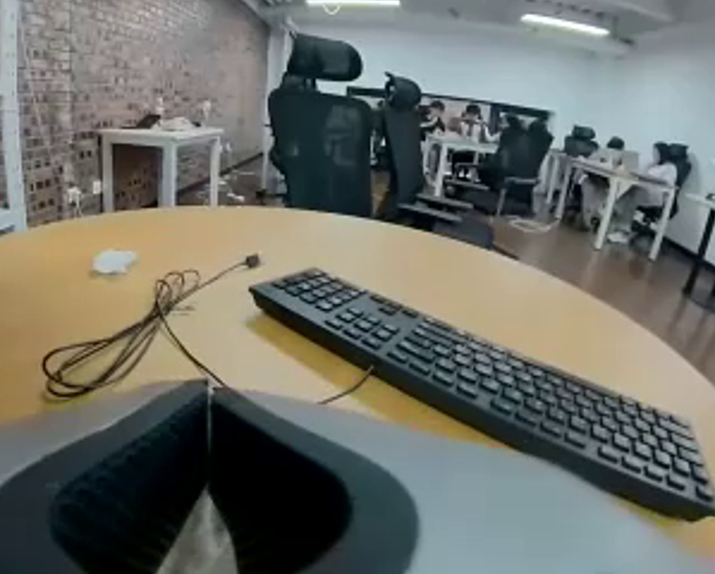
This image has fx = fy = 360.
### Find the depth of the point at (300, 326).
roughly 0.346 meters

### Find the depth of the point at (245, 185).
roughly 3.584 meters

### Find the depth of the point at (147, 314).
roughly 0.314 meters

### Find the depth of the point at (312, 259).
roughly 0.518 meters

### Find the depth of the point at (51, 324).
roughly 0.263 meters

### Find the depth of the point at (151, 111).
roughly 2.151 meters

